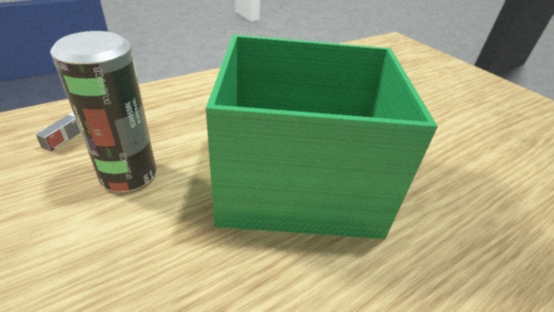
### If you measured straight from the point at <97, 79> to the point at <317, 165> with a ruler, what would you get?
16.8cm

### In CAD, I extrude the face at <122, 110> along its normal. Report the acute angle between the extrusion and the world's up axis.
90 deg

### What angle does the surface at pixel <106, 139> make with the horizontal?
90 deg

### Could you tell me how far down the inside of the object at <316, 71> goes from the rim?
11.6cm

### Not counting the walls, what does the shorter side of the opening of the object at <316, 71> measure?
12.2cm

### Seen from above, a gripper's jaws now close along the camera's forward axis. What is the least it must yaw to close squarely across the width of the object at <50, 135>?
68 deg

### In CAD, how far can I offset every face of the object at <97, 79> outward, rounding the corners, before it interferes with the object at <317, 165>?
6.8cm

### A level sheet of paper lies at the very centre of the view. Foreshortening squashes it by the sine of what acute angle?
40 deg

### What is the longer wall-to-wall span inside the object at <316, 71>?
14.1cm

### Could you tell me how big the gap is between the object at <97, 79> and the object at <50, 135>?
6.7cm

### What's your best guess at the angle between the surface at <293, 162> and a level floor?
90 deg

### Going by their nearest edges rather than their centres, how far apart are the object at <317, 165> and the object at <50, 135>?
16.5cm

